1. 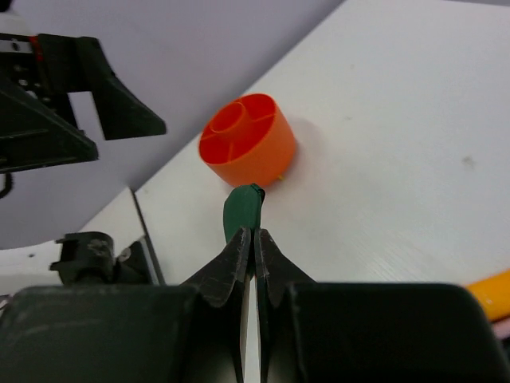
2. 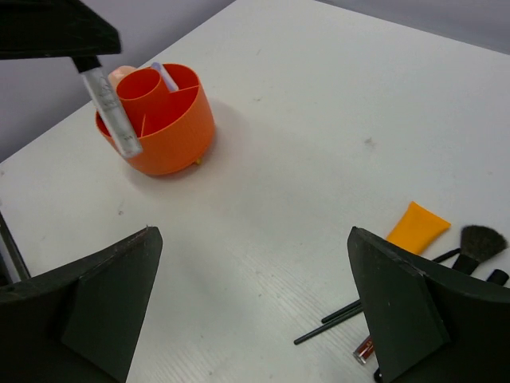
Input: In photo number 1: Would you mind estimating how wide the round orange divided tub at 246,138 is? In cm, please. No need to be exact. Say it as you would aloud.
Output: fourteen centimetres
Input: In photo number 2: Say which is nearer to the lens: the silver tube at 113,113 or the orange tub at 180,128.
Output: the silver tube
